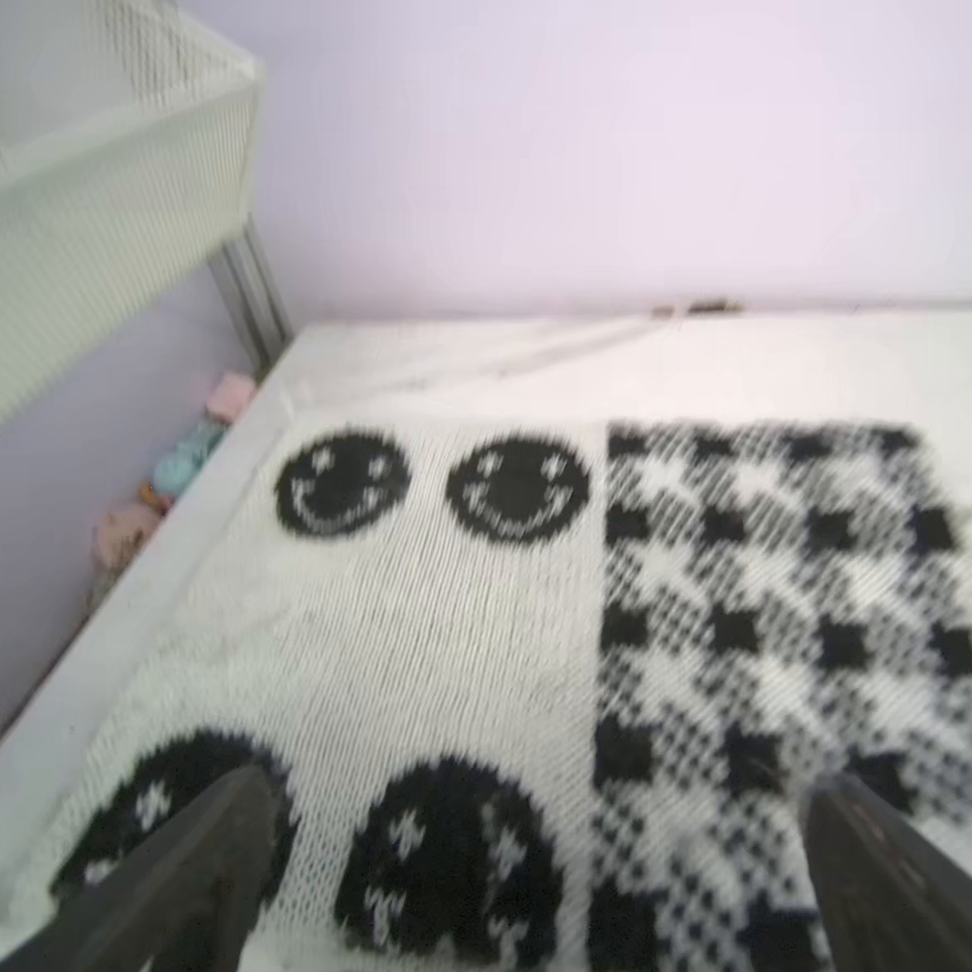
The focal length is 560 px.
How far does the TCP still need to travel forward to reach the level of the scarf at 623,644, in m? -> 0.123 m
Which way must you shift to be aligned with the scarf at 623,644: left or right? -> Right
